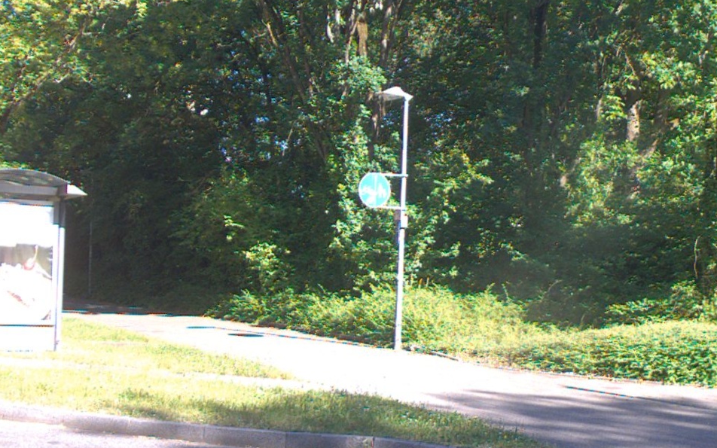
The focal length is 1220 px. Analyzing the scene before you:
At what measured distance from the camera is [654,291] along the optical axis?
80.2ft

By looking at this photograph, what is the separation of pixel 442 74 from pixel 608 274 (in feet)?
41.0

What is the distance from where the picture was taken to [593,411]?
14145 millimetres

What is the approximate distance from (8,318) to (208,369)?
3.89m

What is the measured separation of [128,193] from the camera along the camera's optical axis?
129ft

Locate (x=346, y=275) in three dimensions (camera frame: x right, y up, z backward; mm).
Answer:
(-282, -1179, -28781)

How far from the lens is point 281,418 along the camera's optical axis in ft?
37.4

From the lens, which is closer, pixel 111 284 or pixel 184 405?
pixel 184 405

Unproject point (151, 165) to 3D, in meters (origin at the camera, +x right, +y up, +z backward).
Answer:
(-6.61, 1.78, -39.08)

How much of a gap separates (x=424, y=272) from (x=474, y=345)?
5565 millimetres

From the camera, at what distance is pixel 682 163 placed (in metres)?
21.2

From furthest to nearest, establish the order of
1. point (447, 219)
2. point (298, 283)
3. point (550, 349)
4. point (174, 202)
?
point (174, 202) > point (298, 283) > point (447, 219) > point (550, 349)

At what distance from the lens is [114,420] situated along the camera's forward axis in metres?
11.3

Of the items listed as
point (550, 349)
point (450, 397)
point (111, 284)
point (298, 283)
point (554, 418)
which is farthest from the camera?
point (111, 284)

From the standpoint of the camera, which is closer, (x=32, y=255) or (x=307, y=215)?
(x=32, y=255)

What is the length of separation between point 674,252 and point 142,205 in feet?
59.8

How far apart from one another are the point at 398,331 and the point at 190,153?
15042 millimetres

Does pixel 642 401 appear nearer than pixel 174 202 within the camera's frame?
Yes

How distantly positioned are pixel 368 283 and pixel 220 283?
27.7ft

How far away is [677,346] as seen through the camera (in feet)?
58.9

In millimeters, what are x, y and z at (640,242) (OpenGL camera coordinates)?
(6362, -393, -27244)

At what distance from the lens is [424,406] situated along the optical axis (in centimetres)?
1292

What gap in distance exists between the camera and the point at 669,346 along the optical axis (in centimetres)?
1804
